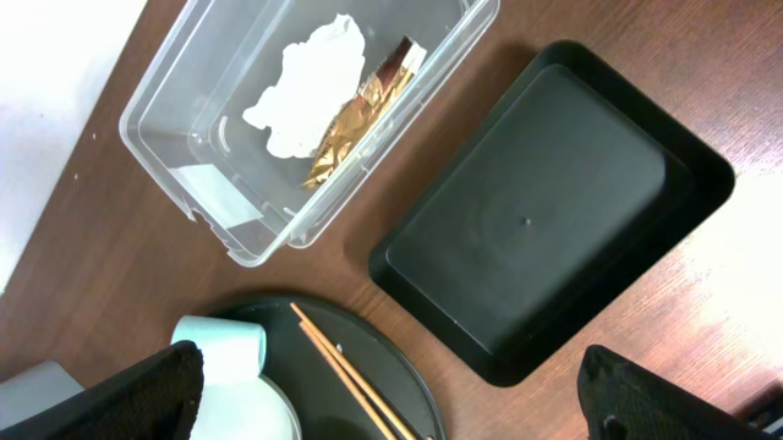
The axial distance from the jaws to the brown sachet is 309 mm.
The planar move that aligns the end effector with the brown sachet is 28 mm left and 5 mm up.
